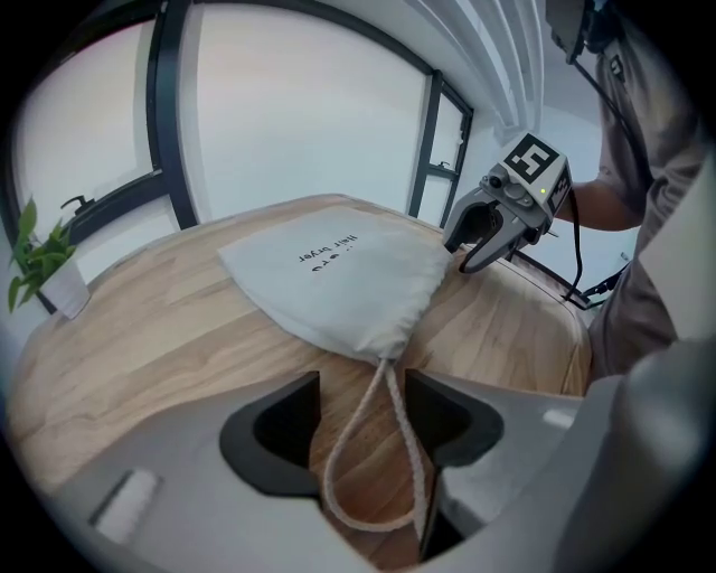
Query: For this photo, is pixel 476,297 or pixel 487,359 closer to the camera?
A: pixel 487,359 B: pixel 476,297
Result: A
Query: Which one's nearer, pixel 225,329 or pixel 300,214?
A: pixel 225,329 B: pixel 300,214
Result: A
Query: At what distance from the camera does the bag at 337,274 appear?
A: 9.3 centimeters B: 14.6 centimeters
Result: B
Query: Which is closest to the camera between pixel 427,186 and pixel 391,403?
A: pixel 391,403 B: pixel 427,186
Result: A
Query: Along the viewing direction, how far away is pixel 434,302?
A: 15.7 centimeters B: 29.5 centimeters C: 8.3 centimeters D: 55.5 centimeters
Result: A
